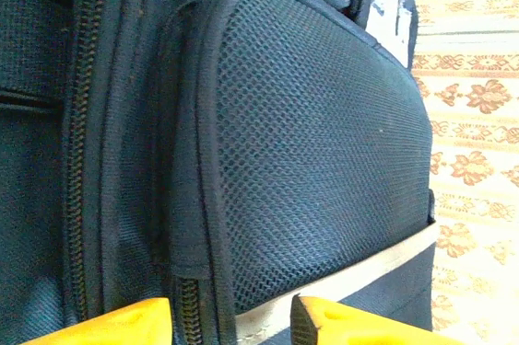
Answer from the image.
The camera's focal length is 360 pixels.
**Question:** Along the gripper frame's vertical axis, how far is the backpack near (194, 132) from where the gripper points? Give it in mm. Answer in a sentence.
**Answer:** Move 41 millimetres up.

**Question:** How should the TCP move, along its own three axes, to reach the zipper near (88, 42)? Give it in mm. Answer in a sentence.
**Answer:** Shift 37 millimetres to the left, 64 millimetres up and 26 millimetres forward.

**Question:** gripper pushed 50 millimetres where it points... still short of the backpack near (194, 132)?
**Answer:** no

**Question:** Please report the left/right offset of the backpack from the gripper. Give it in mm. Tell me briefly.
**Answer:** Maybe 11 millimetres to the left.

